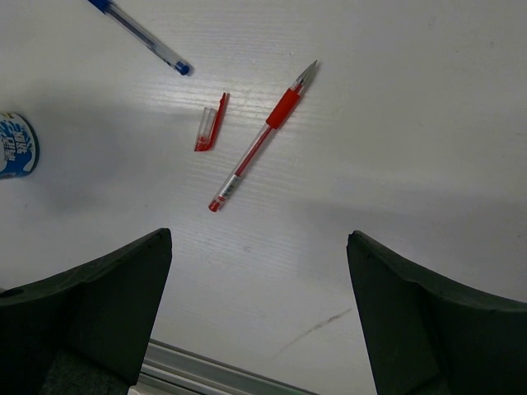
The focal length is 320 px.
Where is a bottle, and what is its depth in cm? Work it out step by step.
Location: (19, 148)
Edges: (19, 115), (19, 177)
Apparent span = 177 - 115 = 62 px
True span ≈ 5.8 cm
Distance from the camera = focal length × true span / apparent span = 320 × 5.8 / 62 = 29.9 cm
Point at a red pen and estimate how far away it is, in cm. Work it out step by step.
Location: (291, 98)
Edges: (214, 211), (316, 62)
Apparent span = √((316 - 214)² + (211 - 62)²) = 181 px
True span ≈ 13.5 cm
Distance from the camera = focal length × true span / apparent span = 320 × 13.5 / 181 = 23.9 cm
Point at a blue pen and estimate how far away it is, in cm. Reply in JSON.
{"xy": [165, 53], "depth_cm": 24.9}
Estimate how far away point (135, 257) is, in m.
0.111
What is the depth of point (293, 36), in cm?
22.2
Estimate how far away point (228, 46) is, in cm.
23.6
